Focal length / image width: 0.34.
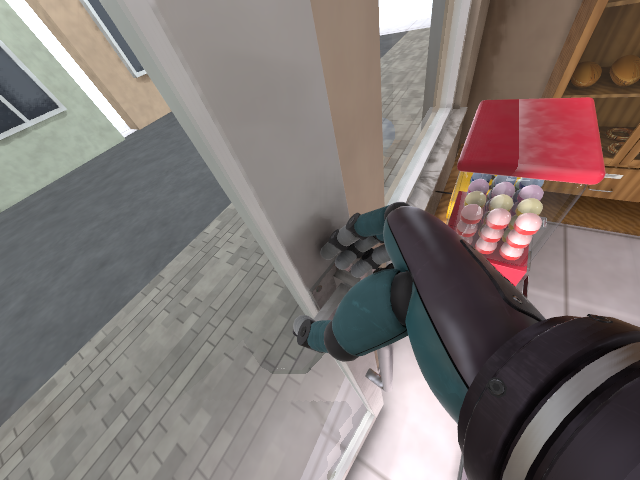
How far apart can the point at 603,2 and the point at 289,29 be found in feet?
5.632

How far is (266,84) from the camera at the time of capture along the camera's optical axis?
0.393 feet

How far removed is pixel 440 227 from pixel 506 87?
2.241 meters

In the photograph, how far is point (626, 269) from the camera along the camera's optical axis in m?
1.437

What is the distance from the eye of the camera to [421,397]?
4.136ft

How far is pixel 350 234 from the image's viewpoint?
0.600 ft

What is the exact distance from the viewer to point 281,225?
16.5 cm

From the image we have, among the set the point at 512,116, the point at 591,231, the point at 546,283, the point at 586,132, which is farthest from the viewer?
the point at 591,231

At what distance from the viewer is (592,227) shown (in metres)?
1.645

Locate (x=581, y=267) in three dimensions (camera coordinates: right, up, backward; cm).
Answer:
(165.7, -17.4, -150.2)

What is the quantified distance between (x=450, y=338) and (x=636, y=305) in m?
2.141

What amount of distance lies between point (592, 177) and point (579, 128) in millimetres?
135

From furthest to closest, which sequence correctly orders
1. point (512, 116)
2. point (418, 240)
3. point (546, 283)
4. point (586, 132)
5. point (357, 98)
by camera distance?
point (546, 283), point (512, 116), point (586, 132), point (357, 98), point (418, 240)

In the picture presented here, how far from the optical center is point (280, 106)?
13.0 cm

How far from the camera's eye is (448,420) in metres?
1.179

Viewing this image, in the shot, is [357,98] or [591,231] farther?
[591,231]

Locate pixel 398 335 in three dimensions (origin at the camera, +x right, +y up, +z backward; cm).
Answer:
(3.2, -3.9, -9.7)

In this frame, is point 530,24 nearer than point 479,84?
Yes

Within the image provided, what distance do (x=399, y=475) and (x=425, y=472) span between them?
0.118 m

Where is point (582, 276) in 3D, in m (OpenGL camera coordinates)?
(1.625, -0.226, -1.467)

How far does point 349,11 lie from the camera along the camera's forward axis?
0.287m

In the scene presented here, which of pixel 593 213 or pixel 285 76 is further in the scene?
pixel 593 213
